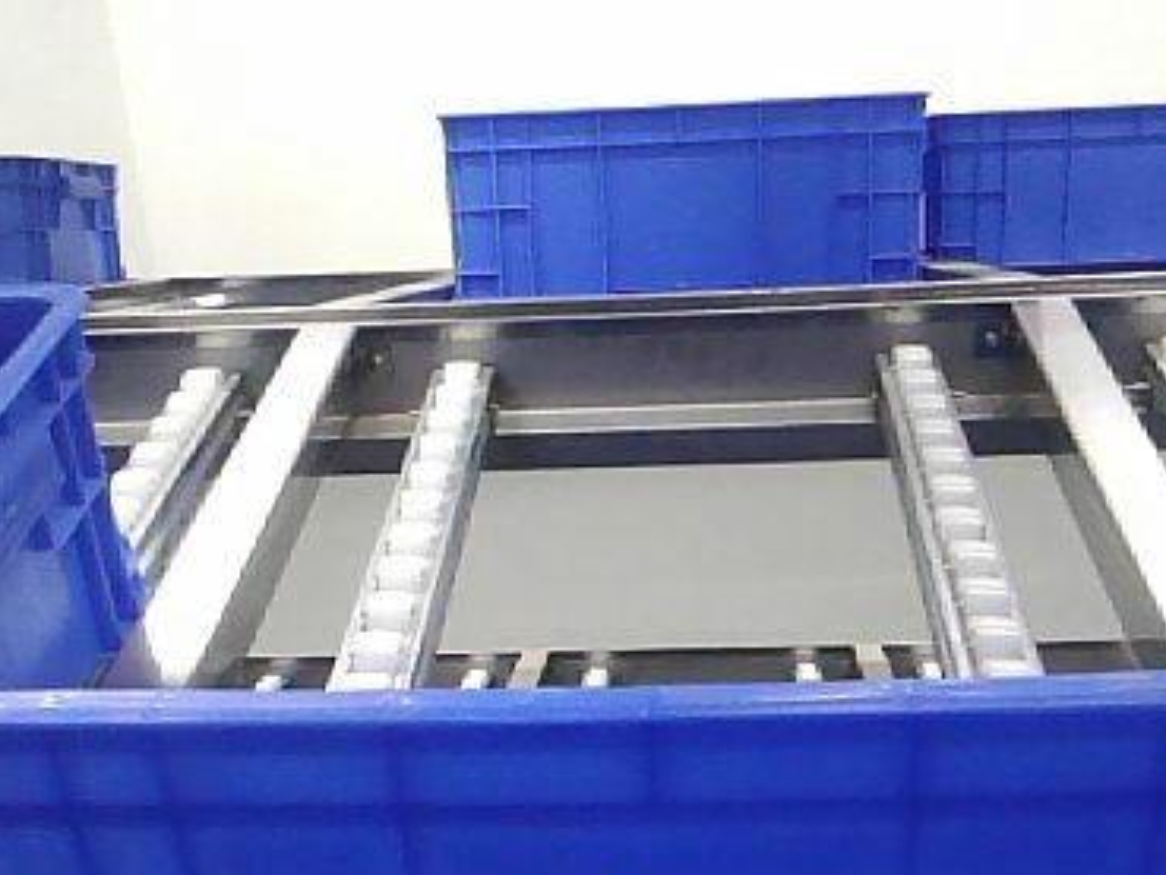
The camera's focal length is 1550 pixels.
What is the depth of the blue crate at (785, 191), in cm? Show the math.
Physical span ≈ 41.9 cm
Opposite edges: (454, 209), (921, 186)
Span in pixels = √((921 - 454)² + (209 - 186)²) = 468 px
Depth = focal length × physical span / span in pixels = 1550 × 41.9 / 468 = 138.8 cm
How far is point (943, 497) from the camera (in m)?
0.854
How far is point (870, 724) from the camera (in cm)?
40.6
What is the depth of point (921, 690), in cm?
41.0
